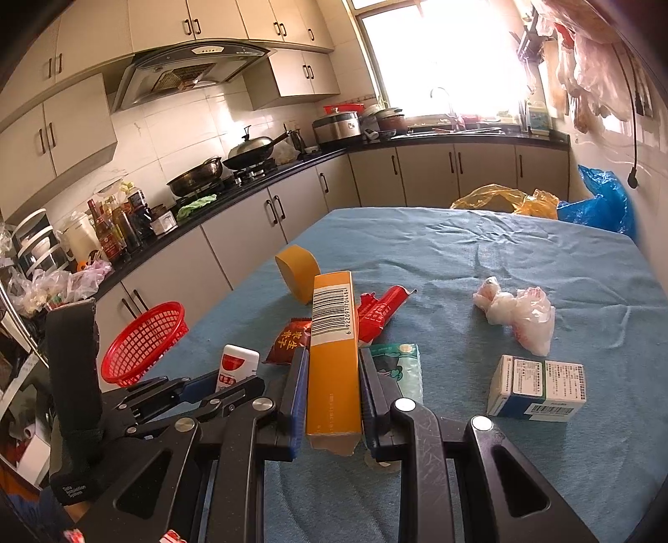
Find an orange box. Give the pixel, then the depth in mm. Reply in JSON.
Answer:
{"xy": [334, 355], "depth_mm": 114}

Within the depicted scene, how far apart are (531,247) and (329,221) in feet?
1.338

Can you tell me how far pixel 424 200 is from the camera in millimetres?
1482

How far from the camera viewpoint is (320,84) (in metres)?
1.548

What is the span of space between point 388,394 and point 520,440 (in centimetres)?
14.1

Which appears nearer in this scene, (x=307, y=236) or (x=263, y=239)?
(x=307, y=236)

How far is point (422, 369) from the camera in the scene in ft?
0.665

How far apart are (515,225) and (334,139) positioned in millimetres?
1518

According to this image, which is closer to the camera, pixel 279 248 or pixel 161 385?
pixel 161 385

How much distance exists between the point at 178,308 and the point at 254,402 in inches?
16.30

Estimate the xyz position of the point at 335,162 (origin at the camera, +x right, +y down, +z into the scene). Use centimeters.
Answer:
(3.7, -80.1, 149.0)

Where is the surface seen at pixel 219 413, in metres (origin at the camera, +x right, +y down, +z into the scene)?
(-0.067, 0.077, 0.133)

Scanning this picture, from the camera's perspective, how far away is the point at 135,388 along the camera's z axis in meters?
0.157

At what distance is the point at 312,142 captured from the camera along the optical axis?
179.5 cm

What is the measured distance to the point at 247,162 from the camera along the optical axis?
49.96 inches

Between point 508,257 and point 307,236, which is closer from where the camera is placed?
point 508,257

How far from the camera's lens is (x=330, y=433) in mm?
88

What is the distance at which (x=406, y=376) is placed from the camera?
0.589ft
